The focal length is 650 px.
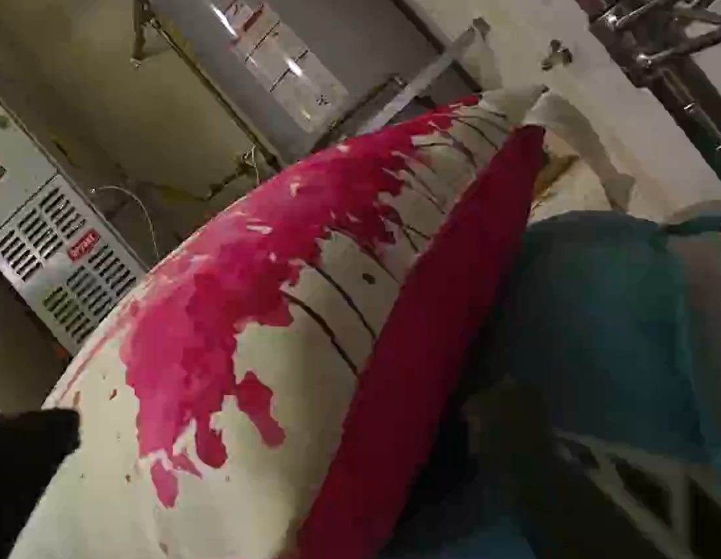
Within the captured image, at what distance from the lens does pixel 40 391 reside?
203.4 cm

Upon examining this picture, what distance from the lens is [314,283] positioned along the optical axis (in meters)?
0.235

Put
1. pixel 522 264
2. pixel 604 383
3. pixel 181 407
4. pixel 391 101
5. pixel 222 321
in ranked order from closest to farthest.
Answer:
pixel 181 407, pixel 222 321, pixel 604 383, pixel 522 264, pixel 391 101

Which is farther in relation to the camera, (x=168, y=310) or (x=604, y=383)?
(x=604, y=383)

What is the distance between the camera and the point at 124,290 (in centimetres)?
181.8

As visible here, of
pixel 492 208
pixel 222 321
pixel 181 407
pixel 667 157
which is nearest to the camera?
pixel 181 407

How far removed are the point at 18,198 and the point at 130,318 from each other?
1751 millimetres

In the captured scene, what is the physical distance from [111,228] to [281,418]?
1.778 metres

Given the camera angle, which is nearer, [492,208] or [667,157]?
[492,208]

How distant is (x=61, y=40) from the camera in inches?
94.85

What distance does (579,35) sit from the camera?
149.1 centimetres

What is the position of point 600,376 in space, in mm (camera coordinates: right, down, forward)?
(115, 46, 315)

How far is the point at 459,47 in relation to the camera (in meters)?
1.766

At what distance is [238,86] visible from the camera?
2037 millimetres

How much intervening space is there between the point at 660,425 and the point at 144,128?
2495 mm

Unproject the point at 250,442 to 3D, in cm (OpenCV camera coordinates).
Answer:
(-3.0, 4.6, 17.8)

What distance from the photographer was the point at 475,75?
6.700ft

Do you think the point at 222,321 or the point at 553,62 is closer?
the point at 222,321

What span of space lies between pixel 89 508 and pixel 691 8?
32.7 cm

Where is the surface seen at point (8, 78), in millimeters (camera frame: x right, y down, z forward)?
(-1198, -692, 2003)

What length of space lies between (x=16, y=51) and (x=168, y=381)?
8.871 ft

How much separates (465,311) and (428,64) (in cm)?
180.5

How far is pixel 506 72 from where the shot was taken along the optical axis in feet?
6.337
